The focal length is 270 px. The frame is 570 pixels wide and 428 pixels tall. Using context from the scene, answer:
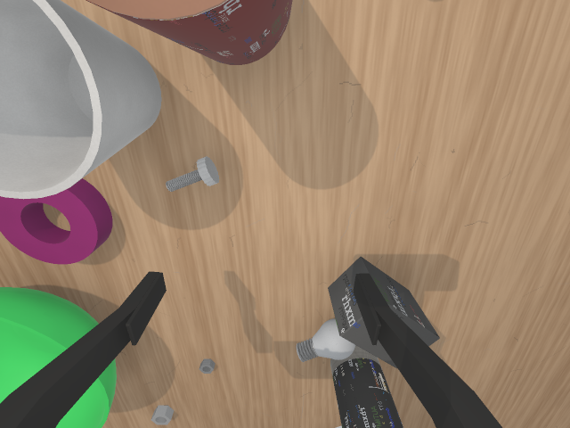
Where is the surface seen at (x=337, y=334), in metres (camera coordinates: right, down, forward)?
(0.044, 0.103, 0.227)

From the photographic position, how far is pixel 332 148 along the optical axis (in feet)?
0.61

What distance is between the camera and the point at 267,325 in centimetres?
25.6

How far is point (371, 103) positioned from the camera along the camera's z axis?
0.17 meters

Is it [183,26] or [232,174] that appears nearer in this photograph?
[183,26]

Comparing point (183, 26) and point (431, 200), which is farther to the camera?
point (431, 200)

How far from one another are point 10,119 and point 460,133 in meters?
0.26

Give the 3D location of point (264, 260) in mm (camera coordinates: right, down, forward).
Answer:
(-18, 39, 224)

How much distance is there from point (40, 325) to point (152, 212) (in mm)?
100

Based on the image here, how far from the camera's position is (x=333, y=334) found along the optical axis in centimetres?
22.8

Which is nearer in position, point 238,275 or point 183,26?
point 183,26

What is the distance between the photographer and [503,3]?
0.502ft

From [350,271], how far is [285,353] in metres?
0.12

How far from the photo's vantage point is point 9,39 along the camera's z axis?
0.405ft

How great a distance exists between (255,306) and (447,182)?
0.622 ft

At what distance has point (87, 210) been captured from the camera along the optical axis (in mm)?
181

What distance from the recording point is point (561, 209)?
0.21 meters
